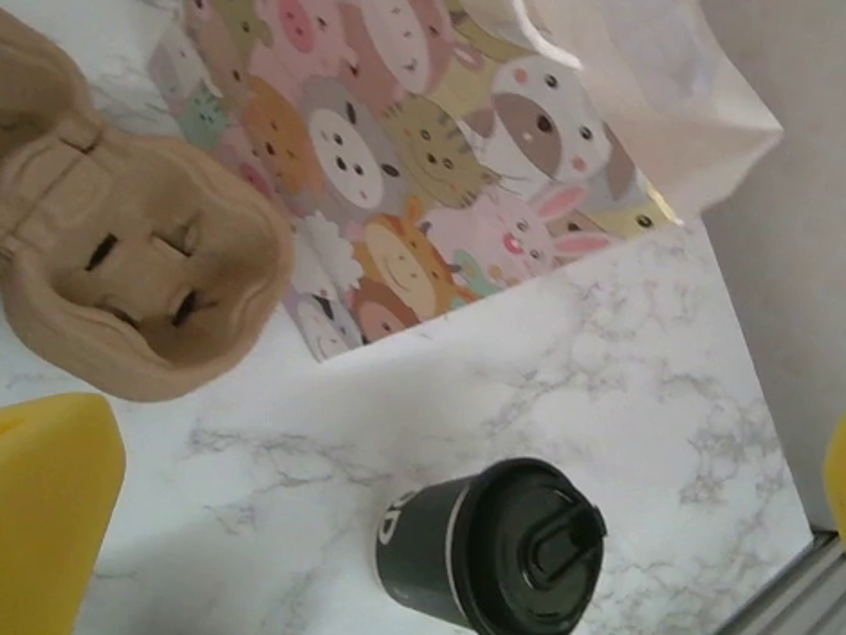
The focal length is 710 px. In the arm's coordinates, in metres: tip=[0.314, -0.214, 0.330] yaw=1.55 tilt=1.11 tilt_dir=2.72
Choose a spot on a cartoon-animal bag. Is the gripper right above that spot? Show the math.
Cartoon-animal bag: pixel (345, 53)
Spot straight below the gripper: (47, 516)
Offset right in the image: about 0.039 m
Offset up in the image: about 0.174 m
Image right, in the arm's axes = (cos(yaw), sin(yaw)) = (cos(1.55), sin(1.55)) = (0.021, 1.000)
Image up, in the arm's axes = (-sin(yaw), cos(yaw)) = (-1.000, 0.021)
Move = offset right * image right + offset up * image up = 0.039 * (0.021, 1.000) + 0.174 * (-1.000, 0.021) = (-0.173, 0.043) m
Target = tip + move = (0.314, -0.214) + (-0.173, 0.043) = (0.141, -0.171) m
Length of the move = sqrt((-0.173)^2 + 0.043^2) = 0.178 m
Lined up (within 0.02 m)? 0.178 >= 0.02, so no
